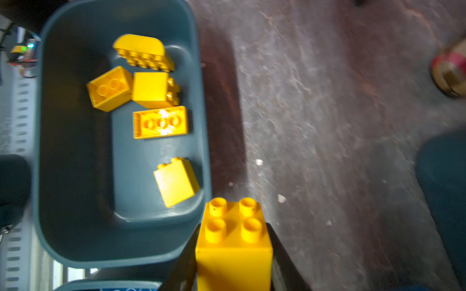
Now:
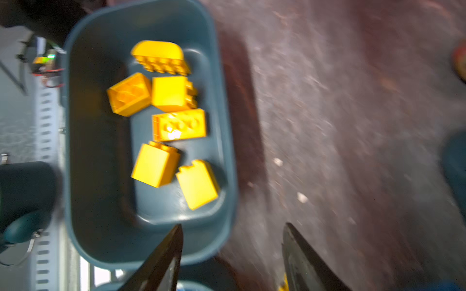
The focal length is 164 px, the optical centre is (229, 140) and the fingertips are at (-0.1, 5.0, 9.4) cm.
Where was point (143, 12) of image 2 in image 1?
[126, 4]
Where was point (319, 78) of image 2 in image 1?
[302, 80]
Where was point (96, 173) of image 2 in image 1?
[71, 168]
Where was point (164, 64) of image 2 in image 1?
[146, 59]
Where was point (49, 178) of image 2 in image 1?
[23, 172]
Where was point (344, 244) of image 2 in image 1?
[321, 246]
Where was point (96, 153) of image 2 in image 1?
[72, 148]
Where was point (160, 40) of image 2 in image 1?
[143, 35]
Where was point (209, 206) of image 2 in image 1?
[188, 205]
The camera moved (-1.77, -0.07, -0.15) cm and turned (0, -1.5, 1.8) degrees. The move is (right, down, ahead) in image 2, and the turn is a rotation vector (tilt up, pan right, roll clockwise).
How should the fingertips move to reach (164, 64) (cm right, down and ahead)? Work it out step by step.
In image 1: (146, 59)
Lens distortion: small
Corrected for the turn = (146, 59) rotated by (0, 1.5, -1.8) degrees = (149, 63)
Disparity in x = 149 - 164 = -15 px
Pixels from centre = 149 - 229 = -80 px
Depth = (focal length * move right - pixels from centre * move ahead) / disparity = (164 * (-1.77) - (-80) * (-0.15)) / (-15) = (-290.28 - 12) / (-15) = -302.28 / (-15) = 20.2 cm
Right of the camera ≈ -8.1 cm
Down from the camera ≈ -8.8 cm
Offset = (right, down, depth) - fingertips = (-8.1, -8.8, 20.2) - (-0.1, 5.0, 9.4) = (-8.0, -13.8, 10.8) cm
If I closed now, would that point be between the fingertips? no
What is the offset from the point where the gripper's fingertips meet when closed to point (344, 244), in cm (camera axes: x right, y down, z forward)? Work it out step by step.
In image 1: (321, 246)
Lens distortion: small
Corrected for the turn = (321, 246) rotated by (0, 1.5, -1.8) degrees = (330, 245)
Disparity in x = 330 - 344 = -14 px
Pixels from centre = 330 - 229 = 101 px
Depth = (focal length * move right - pixels from centre * move ahead) / disparity = (164 * (-1.77) - 101 * (-0.15)) / (-14) = (-290.28 - (-15.15)) / (-14) = -275.13 / (-14) = 19.7 cm
Right of the camera ≈ 13.9 cm
Down from the camera ≈ 11.8 cm
Offset = (right, down, depth) - fingertips = (13.9, 11.8, 19.7) - (-0.1, 5.0, 9.4) = (14.0, 6.8, 10.3) cm
If I closed now, would that point be between the fingertips? no
